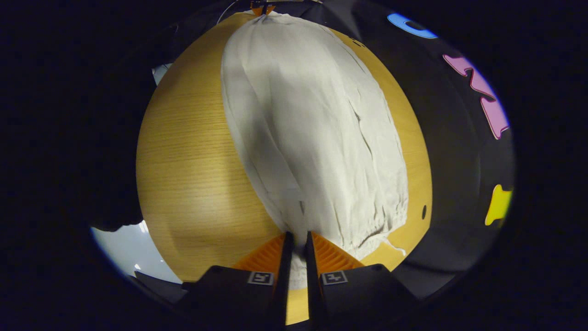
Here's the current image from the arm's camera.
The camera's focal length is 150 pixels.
What's the depth to the spot at (262, 230)? Answer: 12.8 cm.
Say the depth of the spot at (286, 129). Answer: 14.8 cm.
Looking at this photo, what's the depth of the spot at (408, 161)? Answer: 28.3 cm.
The spot at (366, 165) and the spot at (266, 96): which of them is farther from the lens? Answer: The spot at (366, 165).
Let me know whether the spot at (168, 151) is farther from the camera than 4 cm. (yes/no) Answer: Yes.
the depth at the spot at (393, 255)? Answer: 21.9 cm.
How much is the distance from the spot at (393, 255) to the spot at (366, 165)? Answer: 25.8 cm.
